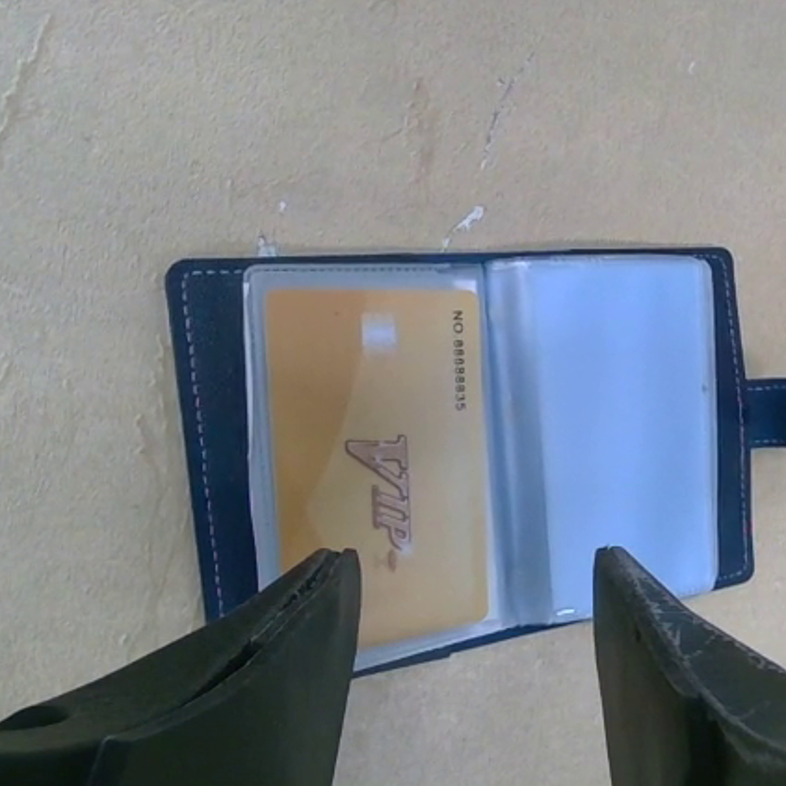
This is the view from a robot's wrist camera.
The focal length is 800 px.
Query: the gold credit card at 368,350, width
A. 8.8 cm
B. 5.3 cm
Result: B
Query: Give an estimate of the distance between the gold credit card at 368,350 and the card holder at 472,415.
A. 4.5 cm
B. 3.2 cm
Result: B
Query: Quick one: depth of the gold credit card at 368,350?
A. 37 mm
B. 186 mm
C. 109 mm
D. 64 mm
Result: B
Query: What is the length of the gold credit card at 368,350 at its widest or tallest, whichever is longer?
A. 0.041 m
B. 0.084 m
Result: B
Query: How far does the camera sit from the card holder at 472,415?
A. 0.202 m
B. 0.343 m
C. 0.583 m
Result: A
